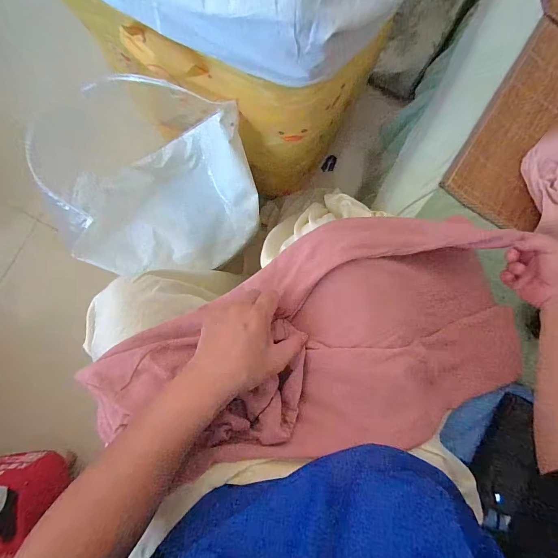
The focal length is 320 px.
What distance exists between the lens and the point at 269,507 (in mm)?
306

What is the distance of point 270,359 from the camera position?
329 millimetres

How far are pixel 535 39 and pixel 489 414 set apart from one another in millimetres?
631

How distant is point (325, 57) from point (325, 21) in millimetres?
39

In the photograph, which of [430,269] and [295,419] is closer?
[295,419]

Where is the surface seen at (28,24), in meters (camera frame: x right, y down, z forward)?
(-1.001, -1.019, 1.284)

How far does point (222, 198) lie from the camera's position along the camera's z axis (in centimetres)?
67.0

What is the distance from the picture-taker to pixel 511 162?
1.764 feet

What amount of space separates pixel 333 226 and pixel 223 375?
0.21 m

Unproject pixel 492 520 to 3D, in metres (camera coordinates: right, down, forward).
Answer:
(0.284, 0.322, 0.428)

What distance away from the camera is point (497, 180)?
0.53 m

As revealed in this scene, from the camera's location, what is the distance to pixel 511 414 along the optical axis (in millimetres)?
455

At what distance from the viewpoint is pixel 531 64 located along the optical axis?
552mm

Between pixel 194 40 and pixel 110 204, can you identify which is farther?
pixel 110 204

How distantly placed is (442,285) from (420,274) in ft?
0.15

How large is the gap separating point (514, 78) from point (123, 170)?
2.306 feet

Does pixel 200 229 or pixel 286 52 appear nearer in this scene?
pixel 286 52

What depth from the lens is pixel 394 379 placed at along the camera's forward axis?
357 millimetres

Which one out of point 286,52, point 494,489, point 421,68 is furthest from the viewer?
point 421,68

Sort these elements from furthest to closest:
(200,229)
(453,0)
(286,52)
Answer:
(453,0) → (200,229) → (286,52)

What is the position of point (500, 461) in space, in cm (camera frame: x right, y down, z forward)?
(30.9, 25.5, 44.9)

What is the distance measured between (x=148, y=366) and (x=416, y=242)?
0.37 meters

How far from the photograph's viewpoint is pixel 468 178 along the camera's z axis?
530mm
